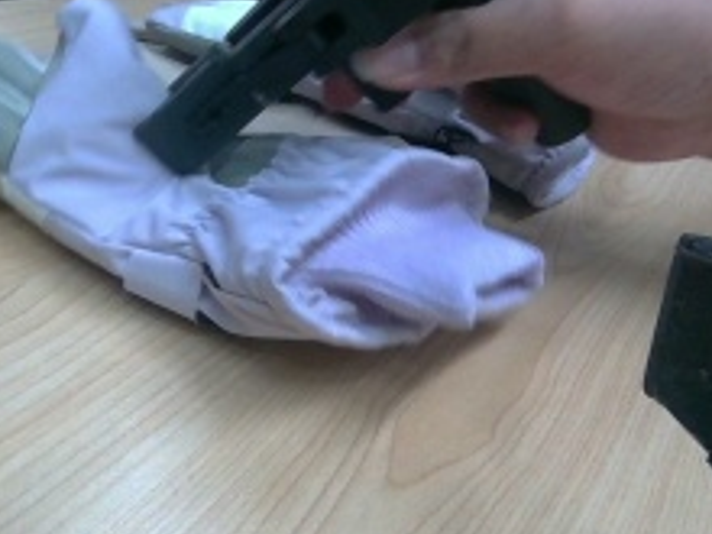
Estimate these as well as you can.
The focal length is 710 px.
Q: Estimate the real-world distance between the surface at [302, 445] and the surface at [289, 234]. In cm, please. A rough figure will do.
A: I get 5cm.
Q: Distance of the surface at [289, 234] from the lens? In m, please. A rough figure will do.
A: It's about 0.19m away.
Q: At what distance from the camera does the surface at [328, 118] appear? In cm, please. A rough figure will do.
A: Looks like 37cm.
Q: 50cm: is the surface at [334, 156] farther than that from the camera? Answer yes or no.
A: no
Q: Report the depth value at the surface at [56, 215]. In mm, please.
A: Roughly 217mm from the viewpoint.
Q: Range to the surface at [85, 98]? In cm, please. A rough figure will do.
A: Its depth is about 23cm.
